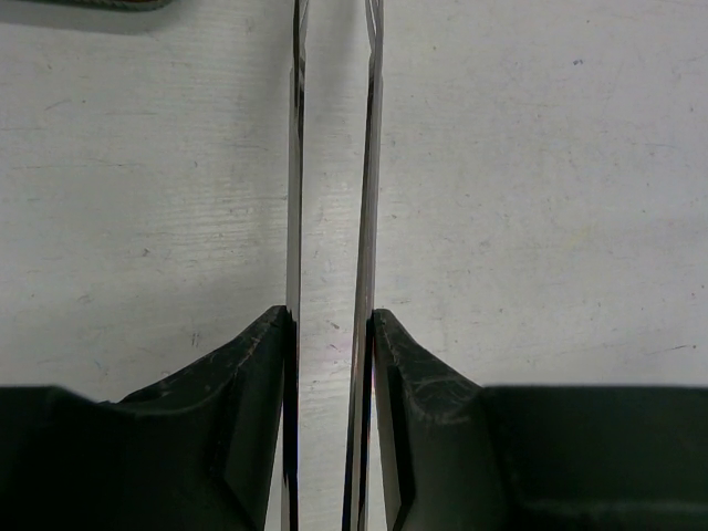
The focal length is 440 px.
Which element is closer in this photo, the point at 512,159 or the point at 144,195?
the point at 144,195

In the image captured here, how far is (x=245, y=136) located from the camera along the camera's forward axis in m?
0.21

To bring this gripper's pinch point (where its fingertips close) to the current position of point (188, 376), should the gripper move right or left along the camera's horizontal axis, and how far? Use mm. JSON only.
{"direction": "left", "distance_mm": 26}

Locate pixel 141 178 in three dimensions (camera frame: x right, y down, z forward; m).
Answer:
(-0.091, -0.041, 0.193)

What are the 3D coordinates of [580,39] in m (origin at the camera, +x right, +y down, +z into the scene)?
(0.143, -0.141, 0.262)

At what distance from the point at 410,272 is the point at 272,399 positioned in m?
0.12

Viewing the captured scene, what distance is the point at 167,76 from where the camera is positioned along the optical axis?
0.20m

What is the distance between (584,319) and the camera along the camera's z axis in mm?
261

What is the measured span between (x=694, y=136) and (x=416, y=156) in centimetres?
20.6

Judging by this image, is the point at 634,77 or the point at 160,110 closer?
the point at 160,110

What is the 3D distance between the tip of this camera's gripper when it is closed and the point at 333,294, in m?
0.07

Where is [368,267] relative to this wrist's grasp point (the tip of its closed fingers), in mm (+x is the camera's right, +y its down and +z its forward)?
(17, -18, 73)

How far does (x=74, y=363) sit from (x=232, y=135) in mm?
123

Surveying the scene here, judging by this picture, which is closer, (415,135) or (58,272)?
(58,272)

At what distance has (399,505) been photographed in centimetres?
8.1

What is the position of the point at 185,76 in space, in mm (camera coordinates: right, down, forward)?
(-74, -89, 198)

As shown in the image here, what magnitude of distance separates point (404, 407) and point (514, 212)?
0.20m

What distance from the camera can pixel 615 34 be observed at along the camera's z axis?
0.885ft

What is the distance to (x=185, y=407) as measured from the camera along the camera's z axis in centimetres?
6.5

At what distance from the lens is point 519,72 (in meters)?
0.25

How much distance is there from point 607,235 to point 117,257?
27.4 centimetres

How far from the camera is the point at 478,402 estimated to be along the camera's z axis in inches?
1.59

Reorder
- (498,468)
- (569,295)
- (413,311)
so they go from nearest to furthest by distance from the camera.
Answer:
(498,468) → (413,311) → (569,295)

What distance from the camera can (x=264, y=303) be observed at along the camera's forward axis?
0.682 ft

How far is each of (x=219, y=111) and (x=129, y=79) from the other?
1.58 inches

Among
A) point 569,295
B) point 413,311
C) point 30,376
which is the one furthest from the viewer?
point 569,295

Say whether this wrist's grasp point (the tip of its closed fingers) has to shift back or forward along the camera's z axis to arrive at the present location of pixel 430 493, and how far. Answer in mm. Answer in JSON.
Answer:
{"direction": "back", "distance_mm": 89}
